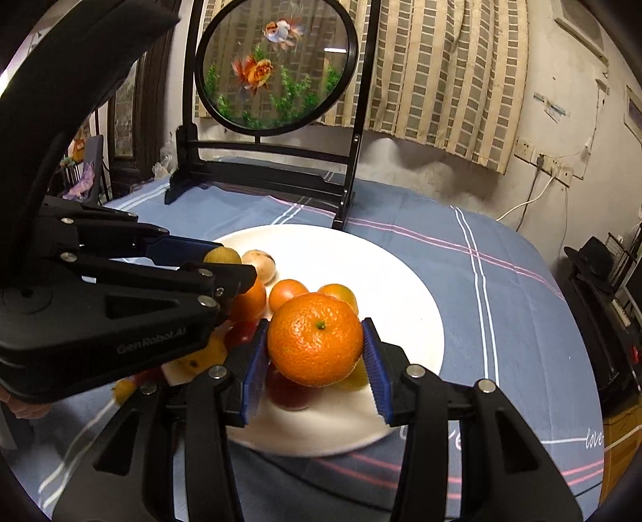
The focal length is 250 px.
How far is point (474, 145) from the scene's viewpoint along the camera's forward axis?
0.648 m

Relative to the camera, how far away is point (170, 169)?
3.733 ft

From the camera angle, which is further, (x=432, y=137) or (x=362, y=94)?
(x=432, y=137)

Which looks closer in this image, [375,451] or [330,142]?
[375,451]

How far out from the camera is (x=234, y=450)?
123 mm

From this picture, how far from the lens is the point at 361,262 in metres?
0.281

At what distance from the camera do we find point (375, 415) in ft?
0.474

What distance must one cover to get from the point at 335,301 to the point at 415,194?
18.80 inches

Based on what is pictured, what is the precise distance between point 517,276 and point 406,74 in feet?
2.533

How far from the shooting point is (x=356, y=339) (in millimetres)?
101

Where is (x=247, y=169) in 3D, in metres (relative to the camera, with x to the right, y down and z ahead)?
(-0.129, -0.170, 0.420)

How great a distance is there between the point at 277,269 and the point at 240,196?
0.754 ft

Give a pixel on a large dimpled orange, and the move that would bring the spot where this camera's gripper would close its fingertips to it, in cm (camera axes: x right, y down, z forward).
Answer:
(315, 339), offset (-0.2, -0.6, -3.5)

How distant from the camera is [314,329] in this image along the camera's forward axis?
0.315 feet

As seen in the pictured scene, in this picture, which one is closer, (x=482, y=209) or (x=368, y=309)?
(x=368, y=309)

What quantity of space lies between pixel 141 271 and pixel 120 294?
0.079ft

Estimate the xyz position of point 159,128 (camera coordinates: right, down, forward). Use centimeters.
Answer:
(-99.8, -84.3, 114.7)

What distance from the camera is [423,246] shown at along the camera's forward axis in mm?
341
